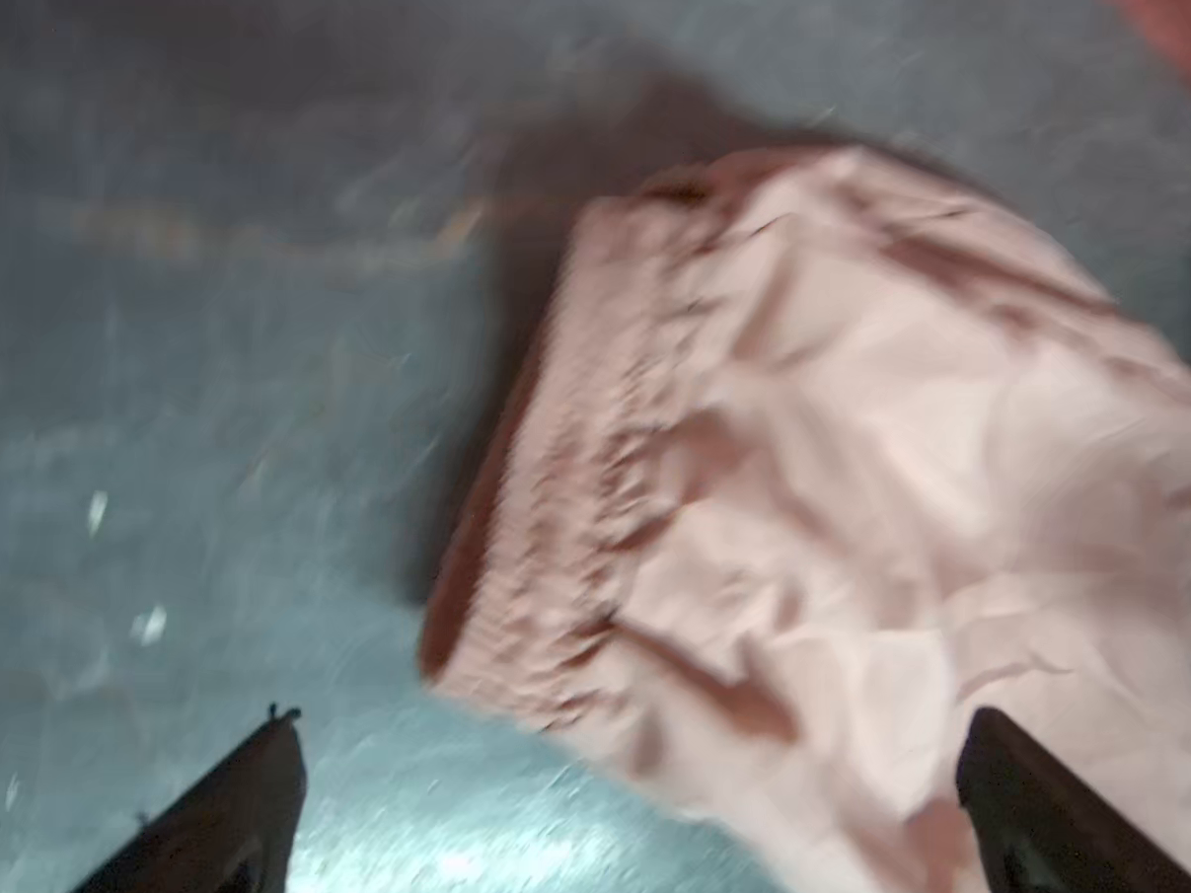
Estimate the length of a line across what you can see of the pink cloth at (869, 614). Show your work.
Actual size ≈ 27.1 cm
Endpoints: (770, 869), (1023, 222)
Size in pixels = √((1023 − 770)² + (869 − 222)²) = 695 px
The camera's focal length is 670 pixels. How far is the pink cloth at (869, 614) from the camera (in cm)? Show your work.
Depth = focal length × actual size ÷ size in pixels = 670 × 27.1 ÷ 695 = 26.1 cm
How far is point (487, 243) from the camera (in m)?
0.212
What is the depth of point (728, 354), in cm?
22.0
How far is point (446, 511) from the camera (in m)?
0.204
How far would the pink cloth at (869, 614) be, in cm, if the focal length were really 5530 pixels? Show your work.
Depth = focal length × actual size ÷ size in pixels = 5530 × 27.1 ÷ 695 = 215.6 cm
